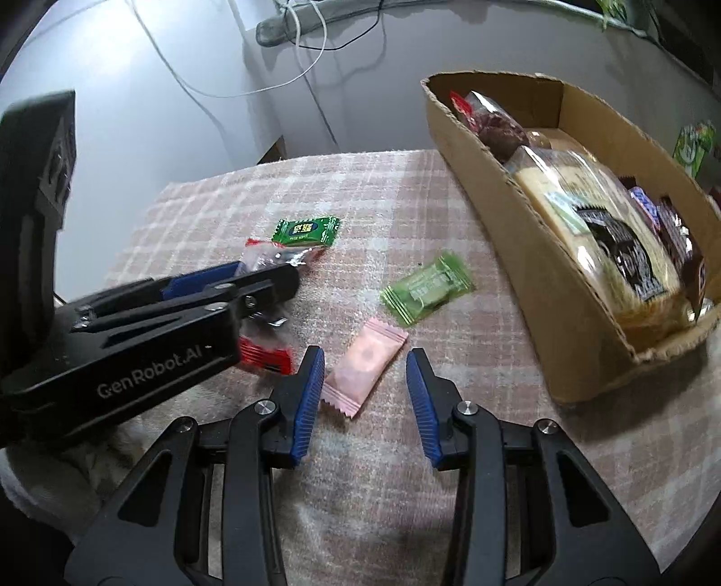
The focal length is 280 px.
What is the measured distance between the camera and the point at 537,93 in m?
0.186

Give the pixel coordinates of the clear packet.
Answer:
(265, 356)

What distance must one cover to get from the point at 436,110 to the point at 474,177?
0.210 feet

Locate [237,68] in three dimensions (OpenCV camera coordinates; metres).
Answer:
(-0.271, -0.470, 0.420)

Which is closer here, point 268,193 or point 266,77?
point 268,193

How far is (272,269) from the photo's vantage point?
12.3 cm

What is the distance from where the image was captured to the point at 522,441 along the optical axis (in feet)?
0.211

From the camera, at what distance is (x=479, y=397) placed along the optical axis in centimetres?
10.7

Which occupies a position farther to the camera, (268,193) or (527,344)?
(268,193)

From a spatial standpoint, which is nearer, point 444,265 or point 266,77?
point 444,265

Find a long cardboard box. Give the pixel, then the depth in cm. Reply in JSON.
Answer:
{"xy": [518, 226], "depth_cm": 9.6}

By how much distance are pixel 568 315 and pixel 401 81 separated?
23.23 inches

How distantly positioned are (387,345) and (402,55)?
575 mm

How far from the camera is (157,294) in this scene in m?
0.120

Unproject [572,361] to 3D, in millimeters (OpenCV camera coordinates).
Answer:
(75, 27, 76)

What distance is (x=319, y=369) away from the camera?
107mm

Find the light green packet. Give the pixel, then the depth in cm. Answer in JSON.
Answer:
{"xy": [426, 287], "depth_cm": 14.0}

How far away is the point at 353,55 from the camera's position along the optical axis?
1.421ft

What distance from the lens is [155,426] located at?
0.400 feet

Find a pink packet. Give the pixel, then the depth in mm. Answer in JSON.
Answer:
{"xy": [365, 372], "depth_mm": 121}

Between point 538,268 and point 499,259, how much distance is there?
57mm
